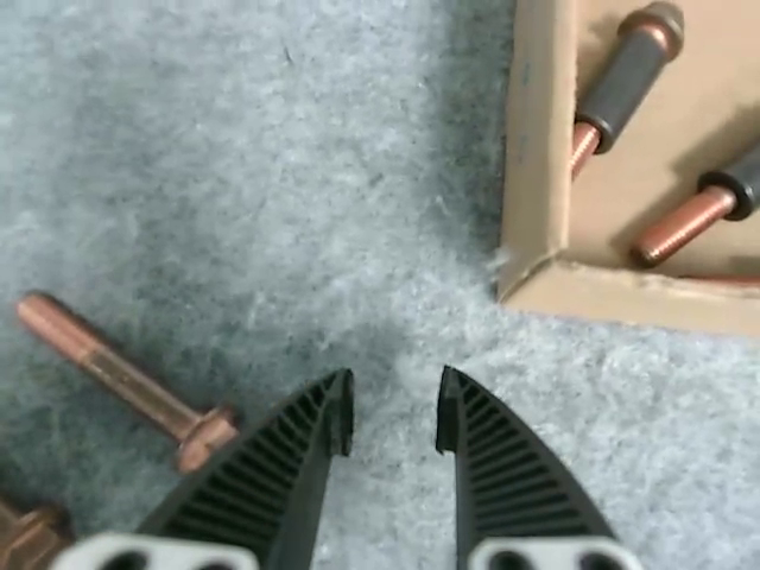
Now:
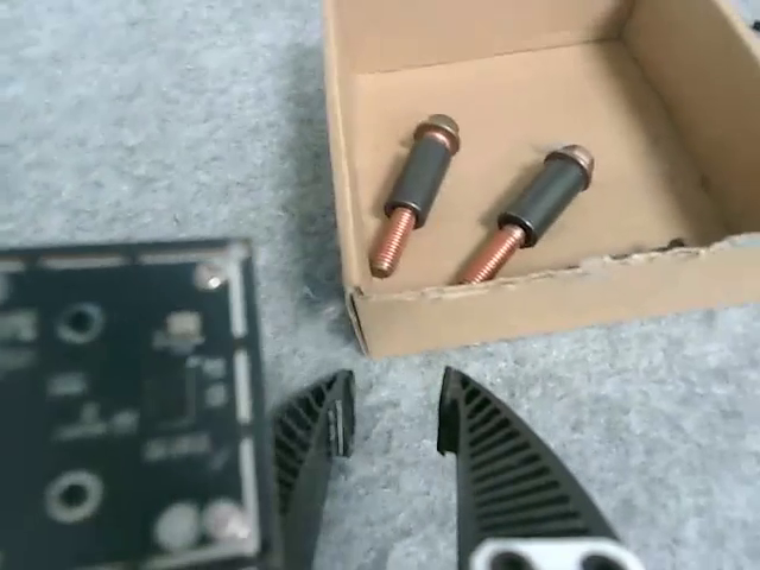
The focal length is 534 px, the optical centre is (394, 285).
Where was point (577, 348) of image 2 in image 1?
[746, 361]
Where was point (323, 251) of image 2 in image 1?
[466, 152]
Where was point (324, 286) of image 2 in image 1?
[461, 201]
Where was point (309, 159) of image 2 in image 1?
[467, 18]
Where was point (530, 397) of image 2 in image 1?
[677, 405]
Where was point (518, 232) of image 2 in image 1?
[729, 198]
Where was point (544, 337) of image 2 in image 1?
[710, 338]
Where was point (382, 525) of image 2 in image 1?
hidden
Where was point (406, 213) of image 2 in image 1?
[590, 132]
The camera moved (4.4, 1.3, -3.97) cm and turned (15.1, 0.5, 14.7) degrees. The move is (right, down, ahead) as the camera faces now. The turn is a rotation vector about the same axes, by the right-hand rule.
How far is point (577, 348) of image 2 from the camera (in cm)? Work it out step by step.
In image 1: (746, 361)
Lens distortion: small
Without the rotation = (746, 361) rotated by (-15.1, -0.5, -14.7) degrees = (784, 412)
Shift in x = 784 − 577 = 207 px
Pixels from centre = 784 − 394 = 390 px
Depth = (focal length × move right − pixels from centre × move ahead) ÷ shift = (534 × 4.4 − 390 × (-3.97)) ÷ 207 = (2349.6 − (-1548.3)) ÷ 207 = 3897.9 ÷ 207 = 18.8 cm
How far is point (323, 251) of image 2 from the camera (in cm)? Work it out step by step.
In image 1: (466, 152)
Lens distortion: small
Without the rotation = (466, 152) rotated by (-15.1, -0.5, -14.7) degrees = (442, 281)
Shift in x = 442 − 323 = 119 px
Pixels from centre = 442 − 394 = 48 px
Depth = (focal length × move right − pixels from centre × move ahead) ÷ shift = (534 × 4.4 − 48 × (-3.97)) ÷ 119 = (2349.6 − (-190.56)) ÷ 119 = 2540.16 ÷ 119 = 21.3 cm
